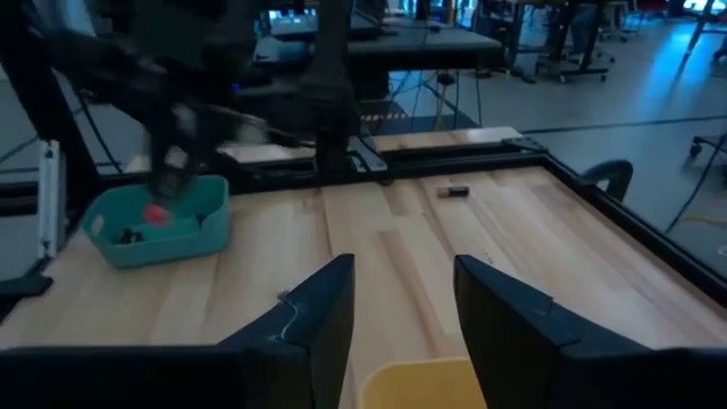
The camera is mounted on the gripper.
1. Along the direction of approach, how far does the teal tray @ [187, 238] lie ahead of the tips?
~28.6 cm
2. Which direction, left or right, aligns the end effector with the yellow tray @ [433, 384]?
Right
3. Would the hand remain short of the yellow tray @ [433, 384] following a 7 cm forward move along its axis?
Yes
4. How far must I translate sideways so my jaws align with the teal tray @ [187, 238]?
Left by 21.7 cm
5. Gripper frame: the yellow tray @ [433, 384]'s up/down offset from the tool axis?
Down by 16.2 cm
